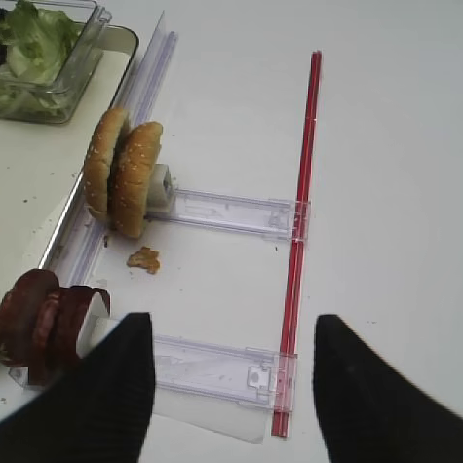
Give me the fingertip distance to the tray at <67, 219>. Report lengths in centimetres. -> 30.1 cm away.
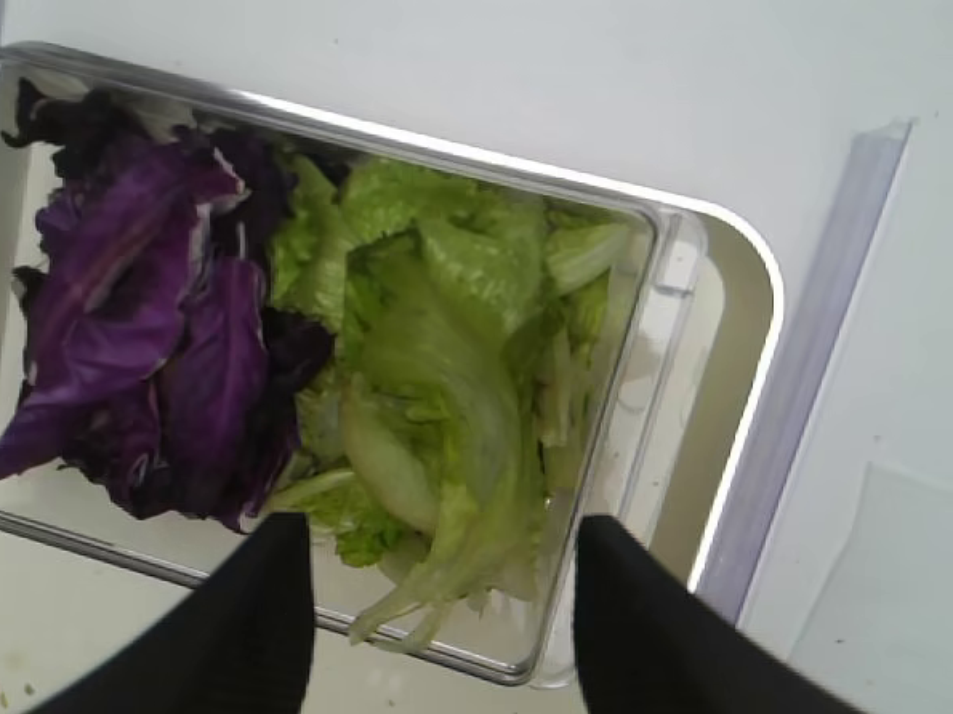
Give me the fingertip distance to the purple cabbage at <138, 352>. Report lengths in centimetres. -> 15.4 cm away.
